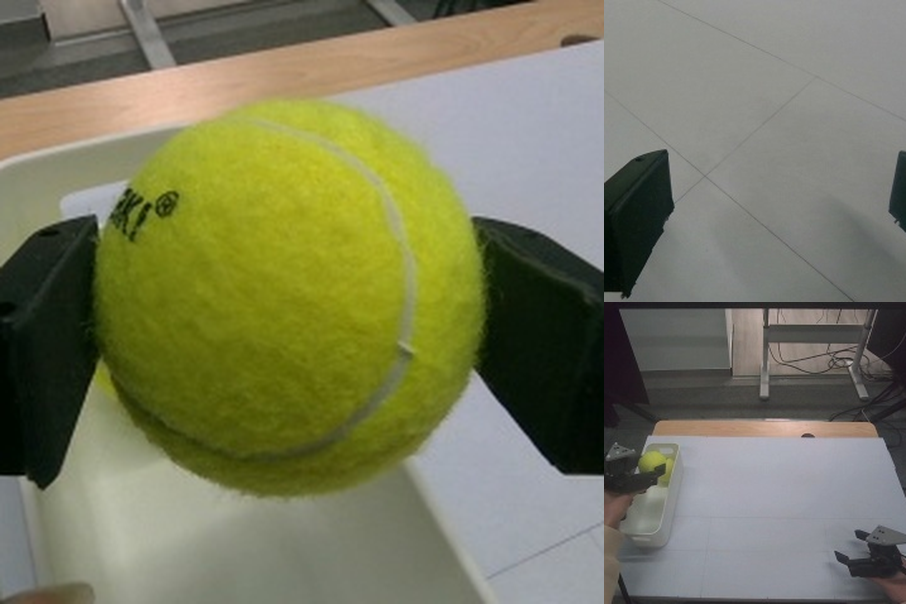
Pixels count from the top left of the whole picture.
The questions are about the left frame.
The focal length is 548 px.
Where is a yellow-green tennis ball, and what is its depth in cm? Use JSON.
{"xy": [285, 290], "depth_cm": 6.2}
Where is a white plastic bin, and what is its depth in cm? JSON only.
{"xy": [6, 190], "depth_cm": 20.6}
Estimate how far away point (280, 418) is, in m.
0.066
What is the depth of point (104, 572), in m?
0.207
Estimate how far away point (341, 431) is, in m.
0.067
